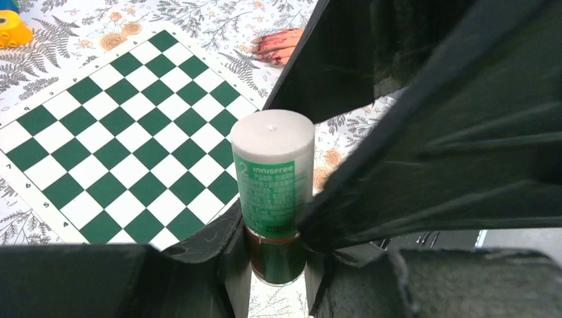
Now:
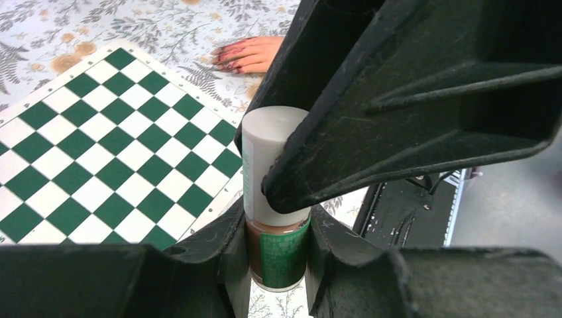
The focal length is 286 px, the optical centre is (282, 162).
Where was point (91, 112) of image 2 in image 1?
[132, 91]
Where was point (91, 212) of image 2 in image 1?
[127, 189]
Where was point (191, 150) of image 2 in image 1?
[225, 137]
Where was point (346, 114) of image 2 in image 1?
moved
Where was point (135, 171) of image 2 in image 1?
[170, 153]
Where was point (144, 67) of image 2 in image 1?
[185, 50]
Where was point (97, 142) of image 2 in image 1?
[136, 121]
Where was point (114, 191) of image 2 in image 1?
[149, 170]
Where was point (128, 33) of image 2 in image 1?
[172, 16]
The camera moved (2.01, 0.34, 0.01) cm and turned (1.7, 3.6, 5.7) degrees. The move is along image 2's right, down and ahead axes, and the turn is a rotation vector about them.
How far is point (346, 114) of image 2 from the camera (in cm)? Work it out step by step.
In image 1: it moved, so can't triangulate
Estimated depth: about 6.6 cm
